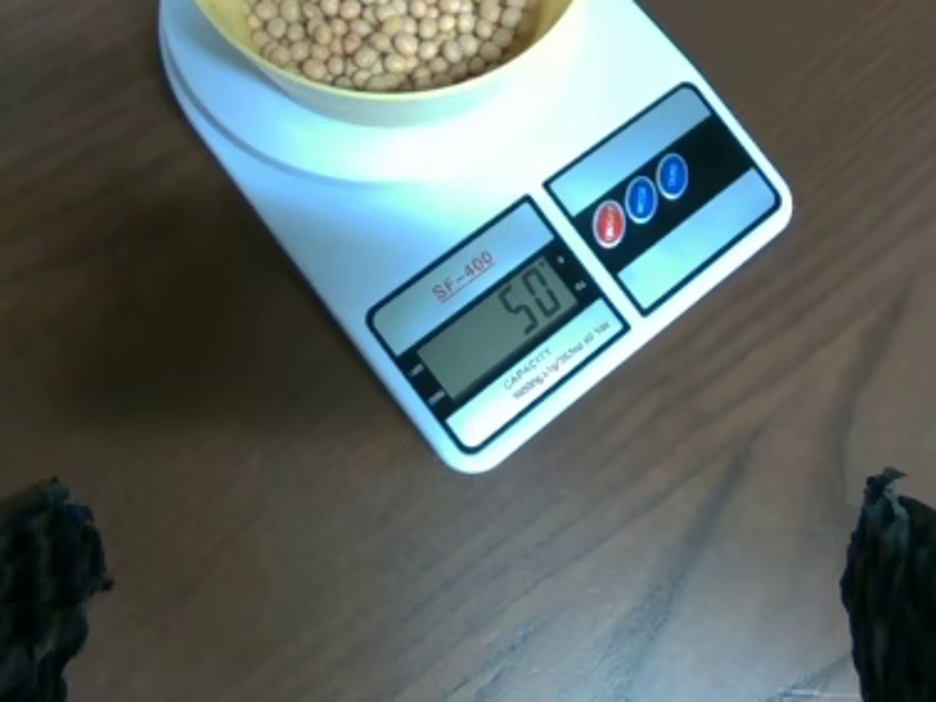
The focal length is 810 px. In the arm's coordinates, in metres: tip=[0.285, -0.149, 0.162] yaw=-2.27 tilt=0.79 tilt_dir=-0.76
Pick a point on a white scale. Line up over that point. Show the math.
White scale: at (510, 234)
Where the gripper would land: (441, 536)
Offset right in the image ≈ 0.019 m
Offset up in the image ≈ 0.093 m
Image right, in the arm's axes = (cos(yaw), sin(yaw)) = (cos(-2.27), sin(-2.27)) = (-0.644, -0.765)
Image up, in the arm's axes = (-sin(yaw), cos(yaw)) = (0.765, -0.644)
Move = offset right · image right + offset up · image up = 0.019 · (-0.644, -0.765) + 0.093 · (0.765, -0.644) = (0.059, -0.074) m
Target = tip + move = (0.285, -0.149) + (0.059, -0.074) = (0.344, -0.223) m
Distance to move = √(0.059² + (-0.074)²) = 0.095 m
Lined up to begin with (within 0.02 m)? 0.095 ≥ 0.02, so no
